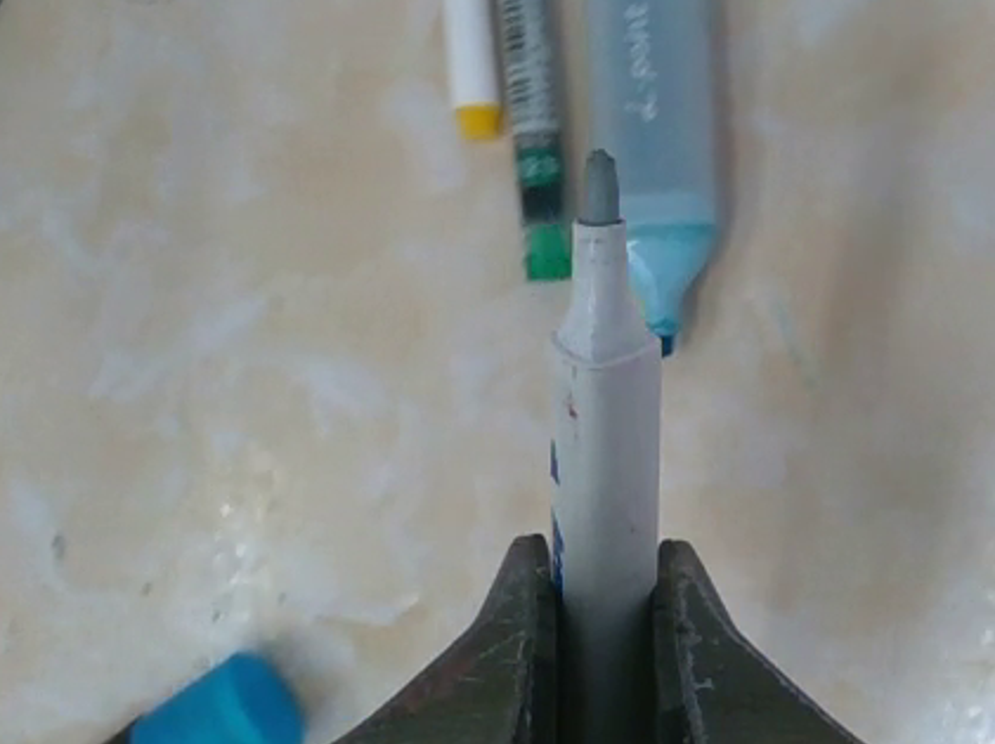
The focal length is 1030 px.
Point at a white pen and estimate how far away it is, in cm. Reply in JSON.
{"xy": [603, 414], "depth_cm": 10.8}
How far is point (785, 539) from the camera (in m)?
0.203
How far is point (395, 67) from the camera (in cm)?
21.4
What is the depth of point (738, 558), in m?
0.206
